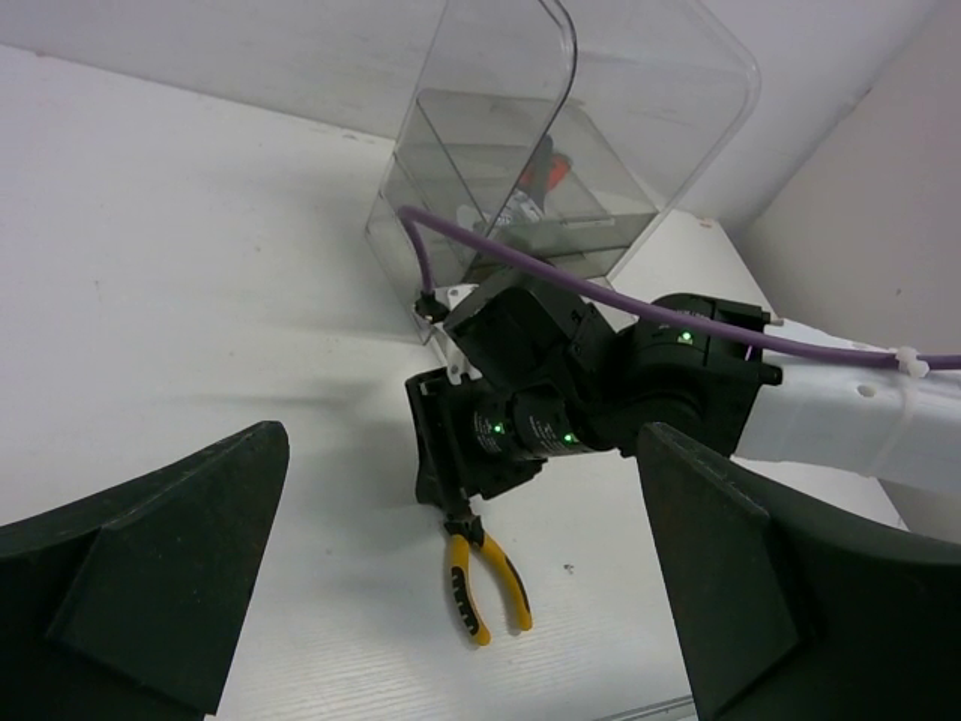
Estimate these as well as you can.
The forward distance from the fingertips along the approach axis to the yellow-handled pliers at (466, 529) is 11.6 cm.
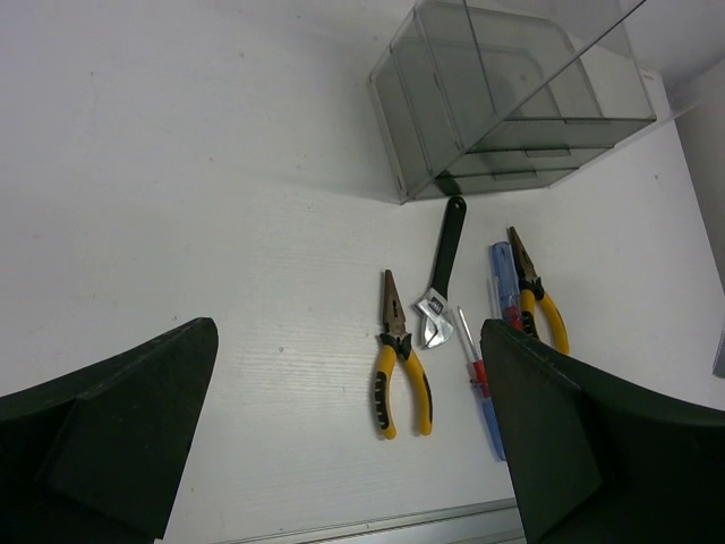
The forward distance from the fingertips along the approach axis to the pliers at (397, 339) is 14.3 cm.
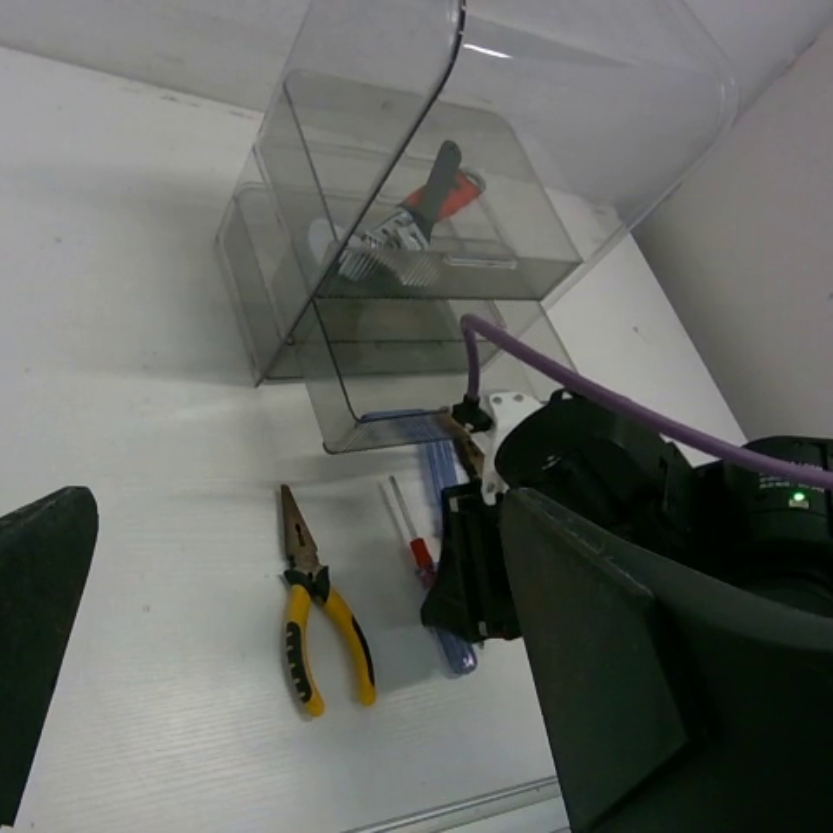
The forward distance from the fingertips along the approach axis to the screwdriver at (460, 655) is 9.8 cm.
